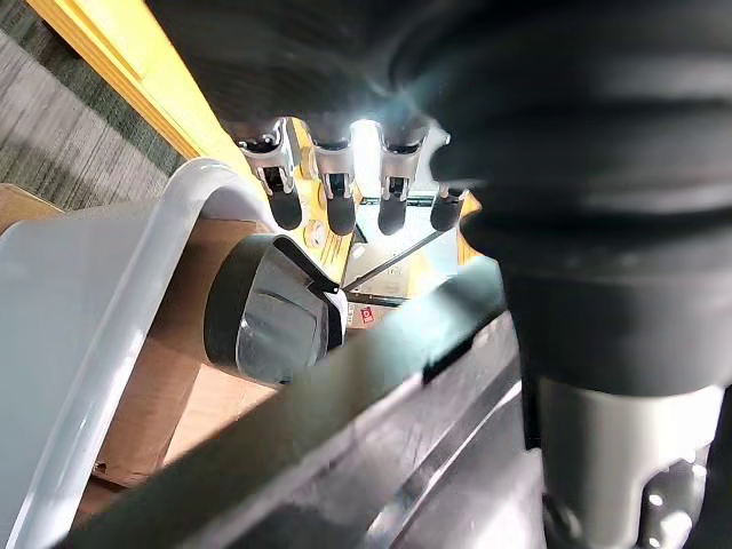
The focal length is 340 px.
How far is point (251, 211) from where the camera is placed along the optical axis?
0.367m

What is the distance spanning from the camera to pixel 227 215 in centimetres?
35.9

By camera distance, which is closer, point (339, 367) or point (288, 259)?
point (339, 367)

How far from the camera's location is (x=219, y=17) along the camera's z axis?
2.39 inches

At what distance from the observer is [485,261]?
0.112 m

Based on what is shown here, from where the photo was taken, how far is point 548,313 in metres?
0.057

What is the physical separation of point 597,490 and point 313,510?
0.056 metres

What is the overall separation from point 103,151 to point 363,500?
0.853 metres

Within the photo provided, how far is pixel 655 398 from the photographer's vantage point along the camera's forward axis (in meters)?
0.053

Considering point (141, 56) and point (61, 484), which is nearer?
point (61, 484)

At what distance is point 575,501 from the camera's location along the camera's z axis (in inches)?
2.70

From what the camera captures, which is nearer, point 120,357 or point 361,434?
point 361,434

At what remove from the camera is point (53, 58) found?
57.5cm

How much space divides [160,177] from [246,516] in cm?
92.8

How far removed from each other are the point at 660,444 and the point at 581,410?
1.2 cm

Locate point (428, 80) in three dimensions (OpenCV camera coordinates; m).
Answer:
(0.009, -0.036, 0.061)

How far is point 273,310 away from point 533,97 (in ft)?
1.105

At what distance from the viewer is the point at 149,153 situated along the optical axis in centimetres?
76.7

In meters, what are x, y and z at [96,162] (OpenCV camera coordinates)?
(-0.539, -0.239, 0.667)

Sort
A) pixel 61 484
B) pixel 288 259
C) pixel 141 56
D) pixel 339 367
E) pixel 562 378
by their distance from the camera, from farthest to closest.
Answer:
pixel 141 56 > pixel 288 259 > pixel 61 484 > pixel 339 367 > pixel 562 378

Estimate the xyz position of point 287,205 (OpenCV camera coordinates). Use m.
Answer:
(-0.045, -0.041, 0.177)

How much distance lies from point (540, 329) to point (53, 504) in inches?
11.86

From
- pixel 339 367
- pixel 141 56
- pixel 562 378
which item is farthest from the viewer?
pixel 141 56
